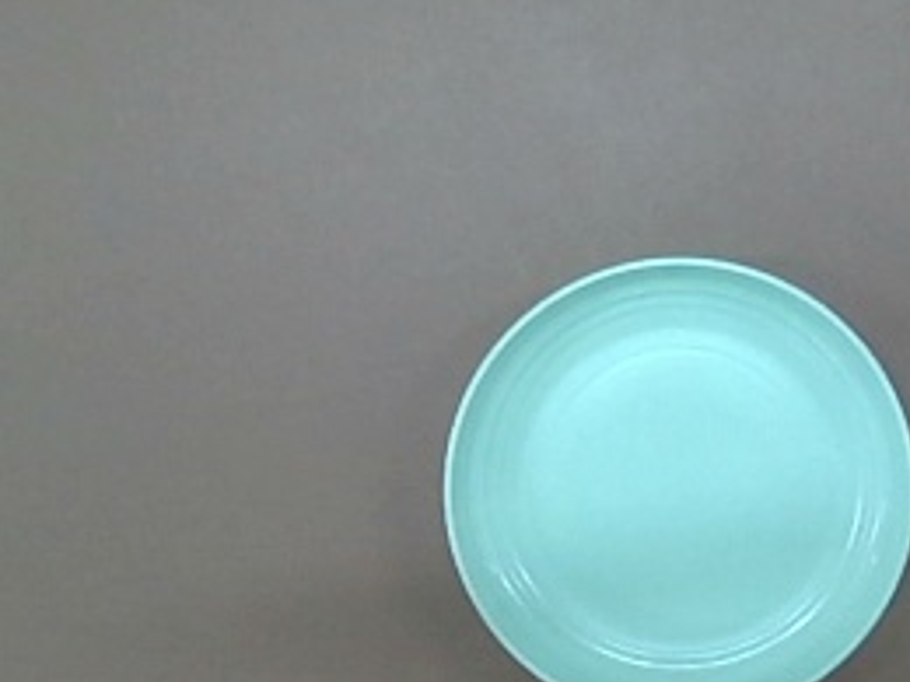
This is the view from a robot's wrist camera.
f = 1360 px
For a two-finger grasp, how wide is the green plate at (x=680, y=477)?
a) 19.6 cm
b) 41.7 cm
a
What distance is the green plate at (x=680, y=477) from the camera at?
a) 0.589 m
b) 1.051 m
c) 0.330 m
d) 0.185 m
a
